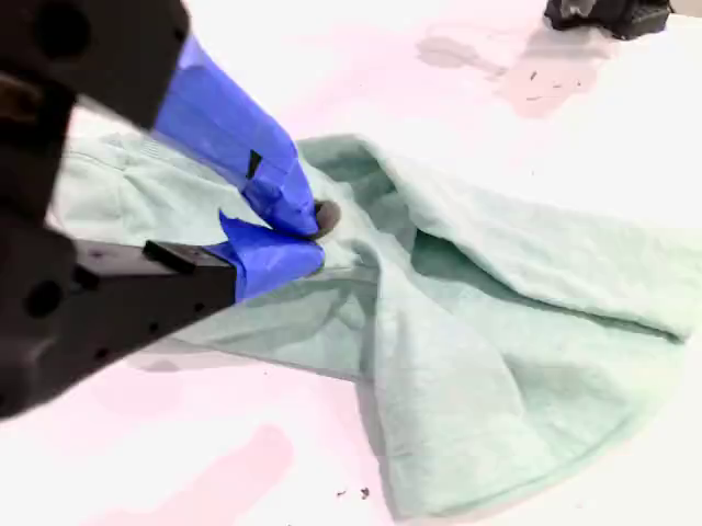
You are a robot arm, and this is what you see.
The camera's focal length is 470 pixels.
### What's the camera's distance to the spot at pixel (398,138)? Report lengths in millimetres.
333

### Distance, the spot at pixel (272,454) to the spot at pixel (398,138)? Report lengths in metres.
0.244

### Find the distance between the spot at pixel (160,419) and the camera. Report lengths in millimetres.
168

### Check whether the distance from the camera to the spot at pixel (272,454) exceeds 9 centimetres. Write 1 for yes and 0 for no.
1

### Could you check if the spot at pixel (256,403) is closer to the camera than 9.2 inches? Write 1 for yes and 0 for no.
1

